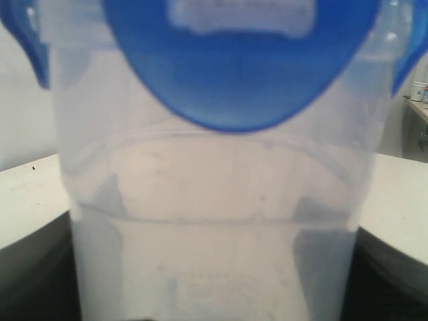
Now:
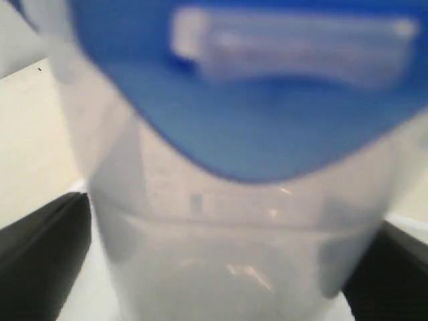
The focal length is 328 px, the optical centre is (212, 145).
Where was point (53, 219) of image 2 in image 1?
on the gripper
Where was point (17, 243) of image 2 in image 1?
on the gripper
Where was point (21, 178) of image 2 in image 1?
out of view
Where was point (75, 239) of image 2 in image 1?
on the gripper
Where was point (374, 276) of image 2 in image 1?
on the gripper
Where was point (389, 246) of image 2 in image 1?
on the gripper
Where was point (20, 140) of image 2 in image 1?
out of view
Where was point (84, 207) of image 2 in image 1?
on the gripper
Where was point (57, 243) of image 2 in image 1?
on the gripper
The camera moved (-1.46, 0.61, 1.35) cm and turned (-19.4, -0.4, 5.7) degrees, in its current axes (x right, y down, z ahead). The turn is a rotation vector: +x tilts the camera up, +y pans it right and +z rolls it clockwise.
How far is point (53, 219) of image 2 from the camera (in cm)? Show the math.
Match in image 1: it moves with the camera, so can't triangulate
Depth by eye ~ 9.3 cm
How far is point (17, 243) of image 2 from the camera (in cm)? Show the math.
Match in image 1: it moves with the camera, so can't triangulate
Depth by eye ~ 7.8 cm
